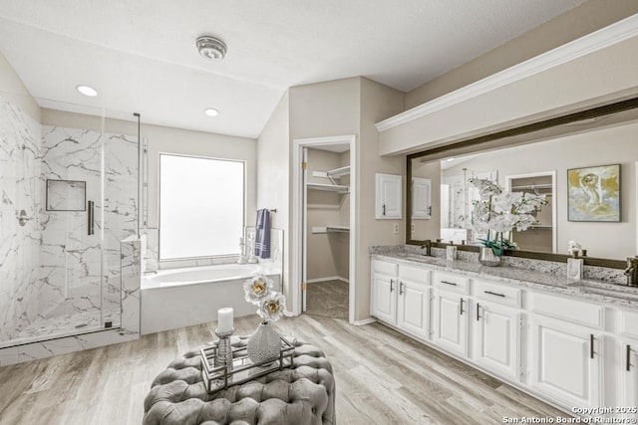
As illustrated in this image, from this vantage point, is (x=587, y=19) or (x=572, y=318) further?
(x=587, y=19)

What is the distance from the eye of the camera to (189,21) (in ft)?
7.30

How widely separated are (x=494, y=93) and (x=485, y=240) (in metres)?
1.27

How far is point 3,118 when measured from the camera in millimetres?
2508

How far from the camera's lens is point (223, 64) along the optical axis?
114 inches

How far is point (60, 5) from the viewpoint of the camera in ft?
6.86

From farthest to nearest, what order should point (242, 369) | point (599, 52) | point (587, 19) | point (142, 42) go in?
1. point (142, 42)
2. point (587, 19)
3. point (599, 52)
4. point (242, 369)

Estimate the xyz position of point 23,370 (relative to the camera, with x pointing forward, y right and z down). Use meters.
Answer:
(2.20, -2.38, 1.28)

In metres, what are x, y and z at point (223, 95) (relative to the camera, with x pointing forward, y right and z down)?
(3.45, -1.20, -1.49)

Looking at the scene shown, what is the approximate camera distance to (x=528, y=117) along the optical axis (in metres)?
2.02

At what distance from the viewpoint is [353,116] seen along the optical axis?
3.17 metres

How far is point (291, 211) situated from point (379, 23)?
2092 millimetres

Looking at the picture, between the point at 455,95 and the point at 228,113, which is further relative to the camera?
the point at 228,113

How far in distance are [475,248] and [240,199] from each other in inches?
137

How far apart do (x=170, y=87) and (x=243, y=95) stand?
2.72ft

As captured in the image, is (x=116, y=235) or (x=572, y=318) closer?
(x=572, y=318)

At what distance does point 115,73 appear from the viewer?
2914 mm

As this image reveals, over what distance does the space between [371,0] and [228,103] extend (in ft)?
7.40

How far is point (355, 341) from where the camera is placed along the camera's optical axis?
8.93 feet

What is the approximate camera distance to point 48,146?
9.97 ft

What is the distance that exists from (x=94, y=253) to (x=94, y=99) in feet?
5.97

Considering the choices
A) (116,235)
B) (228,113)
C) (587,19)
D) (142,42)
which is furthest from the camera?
(228,113)

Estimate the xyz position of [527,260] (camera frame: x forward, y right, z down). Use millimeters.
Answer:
(2309, 1764, 404)
